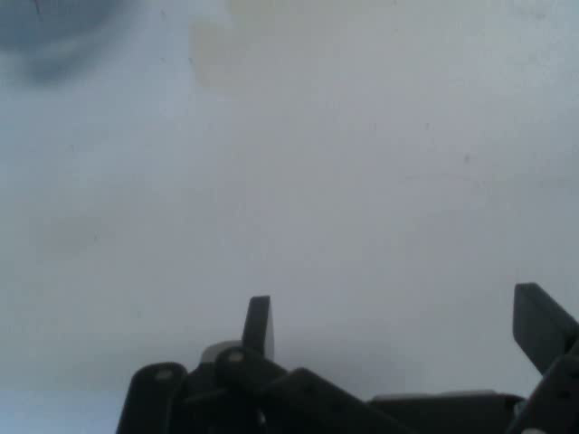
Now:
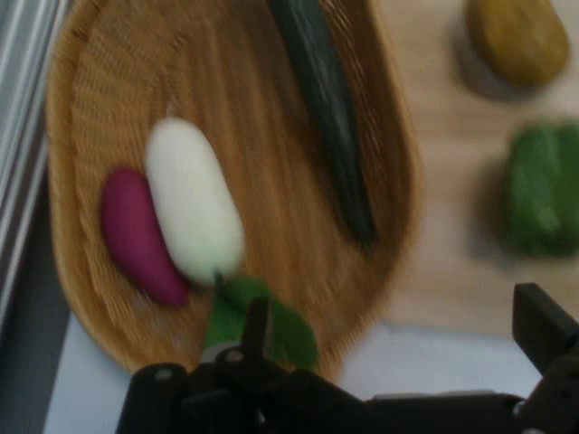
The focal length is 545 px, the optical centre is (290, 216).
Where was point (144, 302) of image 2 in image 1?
out of view
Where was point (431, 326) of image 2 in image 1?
out of view
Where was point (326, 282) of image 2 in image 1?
out of view
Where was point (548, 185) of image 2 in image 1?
out of view
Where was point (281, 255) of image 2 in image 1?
out of view
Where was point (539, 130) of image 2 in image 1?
out of view
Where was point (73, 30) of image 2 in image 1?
out of view
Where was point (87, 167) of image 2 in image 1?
out of view
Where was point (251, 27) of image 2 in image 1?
out of view
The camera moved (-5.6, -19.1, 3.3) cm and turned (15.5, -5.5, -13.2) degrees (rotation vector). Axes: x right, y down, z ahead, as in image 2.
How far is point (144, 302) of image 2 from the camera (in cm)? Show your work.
Match in image 1: out of view, so can't triangulate
Depth by eye ≈ 44.2 cm
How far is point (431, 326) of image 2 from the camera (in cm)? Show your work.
Match in image 1: out of view, so can't triangulate
Depth by eye ≈ 40.4 cm
